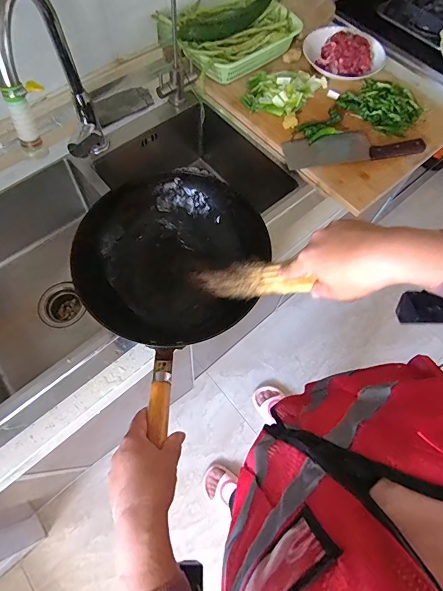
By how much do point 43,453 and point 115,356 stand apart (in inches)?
6.80

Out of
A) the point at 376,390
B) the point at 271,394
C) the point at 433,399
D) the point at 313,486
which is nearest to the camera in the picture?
the point at 433,399

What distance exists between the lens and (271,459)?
1.507 ft

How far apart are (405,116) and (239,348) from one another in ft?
2.969

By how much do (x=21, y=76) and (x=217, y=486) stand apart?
1220mm

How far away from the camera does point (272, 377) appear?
1397 millimetres

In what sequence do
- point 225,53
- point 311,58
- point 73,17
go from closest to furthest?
1. point 73,17
2. point 225,53
3. point 311,58

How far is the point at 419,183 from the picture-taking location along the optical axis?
1.697 meters

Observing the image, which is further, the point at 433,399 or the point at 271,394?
the point at 271,394

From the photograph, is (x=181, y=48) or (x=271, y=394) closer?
(x=181, y=48)

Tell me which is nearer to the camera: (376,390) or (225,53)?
(376,390)

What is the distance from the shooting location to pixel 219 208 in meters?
0.676

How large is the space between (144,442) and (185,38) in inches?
31.98

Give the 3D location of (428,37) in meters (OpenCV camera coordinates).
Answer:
(0.545, -0.683, 0.934)

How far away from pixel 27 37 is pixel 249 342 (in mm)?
1102

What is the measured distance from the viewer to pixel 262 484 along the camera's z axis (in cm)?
45.3

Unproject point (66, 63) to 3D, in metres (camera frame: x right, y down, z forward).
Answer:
(-0.265, -0.397, 0.591)

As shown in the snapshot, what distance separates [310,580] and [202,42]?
90.7cm

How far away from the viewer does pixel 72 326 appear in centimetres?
86.9

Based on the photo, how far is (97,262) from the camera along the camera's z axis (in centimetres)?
61.2

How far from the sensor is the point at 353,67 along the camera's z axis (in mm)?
836

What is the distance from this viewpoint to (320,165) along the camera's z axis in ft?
2.533

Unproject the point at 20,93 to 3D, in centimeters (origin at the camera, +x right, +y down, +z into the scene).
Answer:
(-26.7, -26.8, 45.7)
